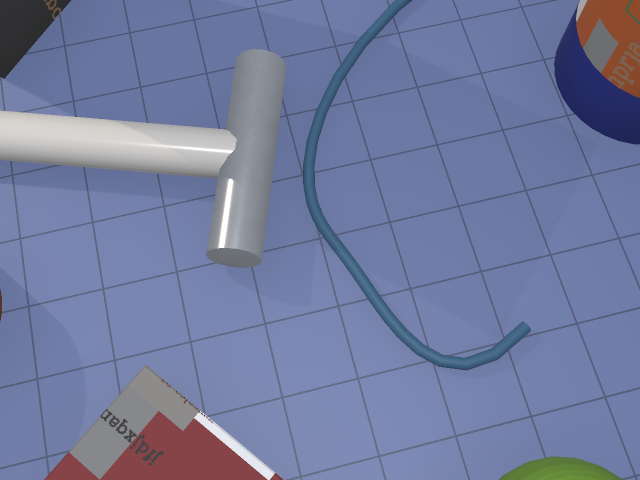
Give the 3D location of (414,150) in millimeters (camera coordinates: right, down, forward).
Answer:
(50, -47, 414)

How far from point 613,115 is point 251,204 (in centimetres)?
18.9

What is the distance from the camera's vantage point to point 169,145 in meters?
0.387

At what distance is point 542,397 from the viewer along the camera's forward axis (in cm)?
36.7

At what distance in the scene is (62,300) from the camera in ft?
1.258

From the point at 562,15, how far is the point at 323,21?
135 mm

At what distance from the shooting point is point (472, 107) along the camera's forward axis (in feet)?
1.391

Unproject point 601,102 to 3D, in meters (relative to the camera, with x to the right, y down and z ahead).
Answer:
(0.143, -0.070, 0.399)

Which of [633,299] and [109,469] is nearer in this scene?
[109,469]

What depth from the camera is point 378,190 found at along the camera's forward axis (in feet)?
1.331

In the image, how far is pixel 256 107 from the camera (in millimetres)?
393

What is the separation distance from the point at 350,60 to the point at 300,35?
0.114 ft

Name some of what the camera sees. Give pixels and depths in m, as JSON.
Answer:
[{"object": "hammer", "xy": [180, 152], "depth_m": 0.387}]

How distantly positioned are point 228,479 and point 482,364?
12.8 centimetres

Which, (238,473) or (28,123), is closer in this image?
(238,473)

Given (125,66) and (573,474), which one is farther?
(125,66)

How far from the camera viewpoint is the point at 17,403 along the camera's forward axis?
1.198 ft

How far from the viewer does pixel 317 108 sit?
1.371 feet
